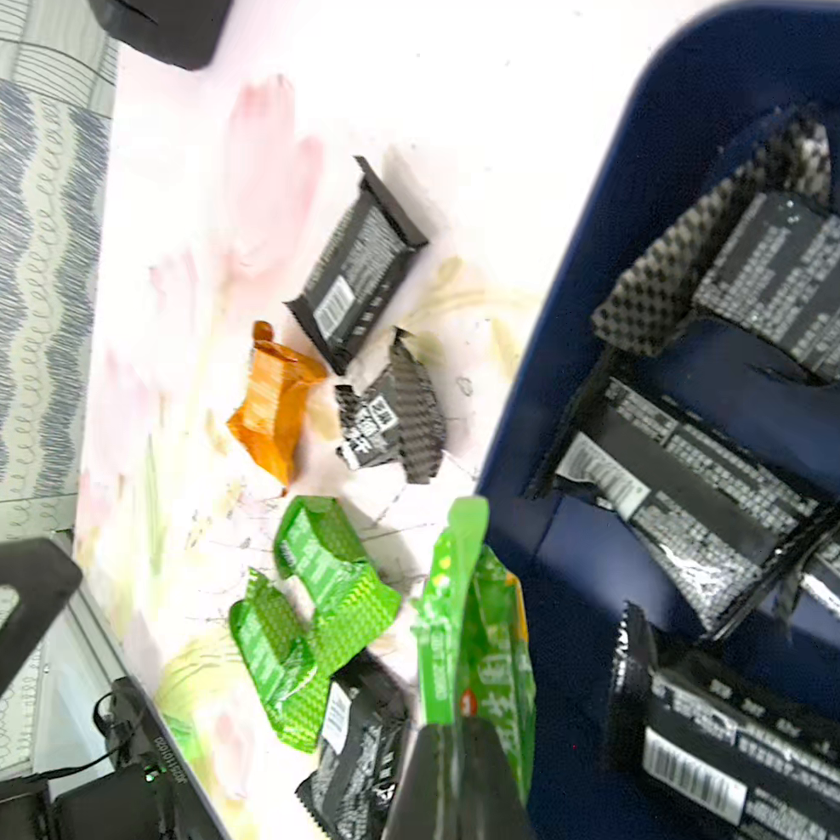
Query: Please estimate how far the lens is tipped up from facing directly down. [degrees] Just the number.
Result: 44
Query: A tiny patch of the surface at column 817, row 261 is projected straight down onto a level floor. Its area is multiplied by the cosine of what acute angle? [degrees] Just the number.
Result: 2
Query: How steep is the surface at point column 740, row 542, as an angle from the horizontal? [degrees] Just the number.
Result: 15
